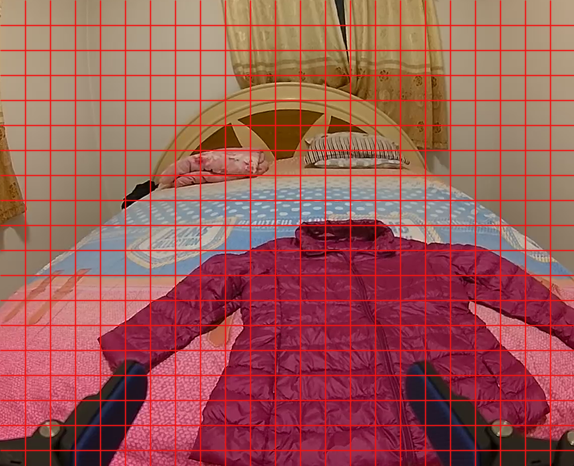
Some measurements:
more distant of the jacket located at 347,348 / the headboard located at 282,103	The headboard.
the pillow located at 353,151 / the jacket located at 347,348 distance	1497 millimeters.
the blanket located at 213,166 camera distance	1546 millimeters.
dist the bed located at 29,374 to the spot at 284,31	2108 millimeters.
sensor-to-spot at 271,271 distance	577 millimeters.
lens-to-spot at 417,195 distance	1164 millimeters.
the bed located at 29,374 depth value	351 millimeters.
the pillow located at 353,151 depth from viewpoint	1707 millimeters.
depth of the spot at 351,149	1713 millimeters.
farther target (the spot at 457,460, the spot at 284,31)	The spot at 284,31.
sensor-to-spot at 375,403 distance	292 millimeters.
